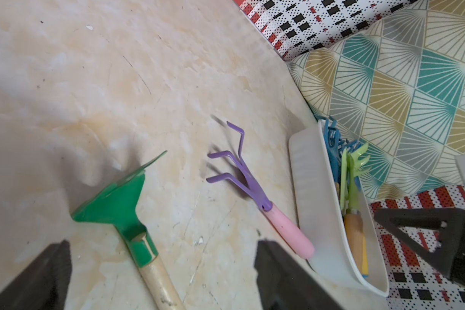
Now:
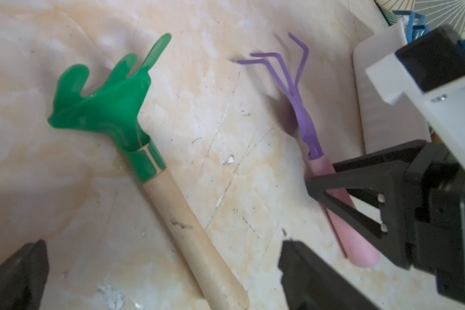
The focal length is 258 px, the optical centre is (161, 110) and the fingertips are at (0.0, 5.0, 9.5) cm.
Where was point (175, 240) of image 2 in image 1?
out of view
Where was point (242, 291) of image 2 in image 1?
out of view
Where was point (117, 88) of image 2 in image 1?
[122, 188]
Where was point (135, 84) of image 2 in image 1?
[134, 182]
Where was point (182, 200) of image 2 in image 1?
[169, 281]
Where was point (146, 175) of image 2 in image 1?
[143, 261]
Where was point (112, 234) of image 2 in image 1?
out of view
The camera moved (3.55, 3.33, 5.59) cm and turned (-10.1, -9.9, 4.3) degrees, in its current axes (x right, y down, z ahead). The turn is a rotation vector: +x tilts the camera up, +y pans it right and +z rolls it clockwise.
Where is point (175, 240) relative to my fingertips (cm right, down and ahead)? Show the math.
Match in image 1: out of view, so can't triangulate
Depth ≈ 14.7 cm
Right of the camera ≈ 0.8 cm
Down from the camera ≈ 7.0 cm
From the fingertips = (right, down, depth) − fingertips = (0.8, 7.0, 14.7) − (0.0, 5.0, 9.5) = (0.8, 2.0, 5.2) cm
Between the fingers? no
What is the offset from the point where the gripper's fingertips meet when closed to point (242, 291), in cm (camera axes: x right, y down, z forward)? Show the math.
Match in image 1: out of view, so can't triangulate
Depth ≈ 14.4 cm
Right of the camera ≈ 4.5 cm
Down from the camera ≈ 9.5 cm
From the fingertips = (right, down, depth) − fingertips = (4.5, 9.5, 14.4) − (0.0, 5.0, 9.5) = (4.5, 4.5, 4.9) cm
Between the fingers? no
